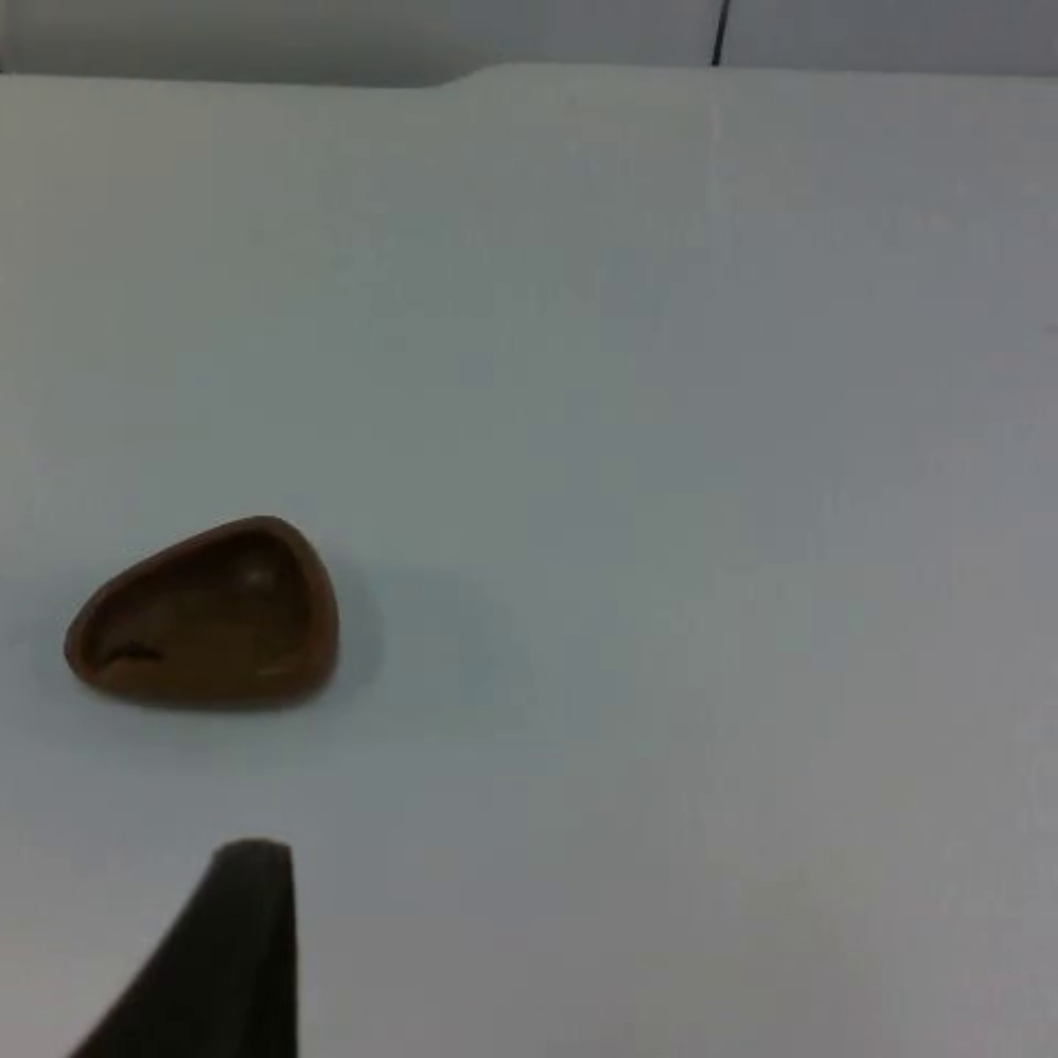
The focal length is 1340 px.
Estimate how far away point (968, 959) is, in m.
0.394
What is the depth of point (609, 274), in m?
0.605
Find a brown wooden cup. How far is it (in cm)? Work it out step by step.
Location: (210, 616)
Edge pixels: (78, 612), (338, 612)
Span in pixels = 338 - 78 = 260 px
Actual span ~ 9.1 cm
Distance = focal length * actual span / span in pixels = 1340 * 9.1 / 260 = 46.9 cm
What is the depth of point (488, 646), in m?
0.474
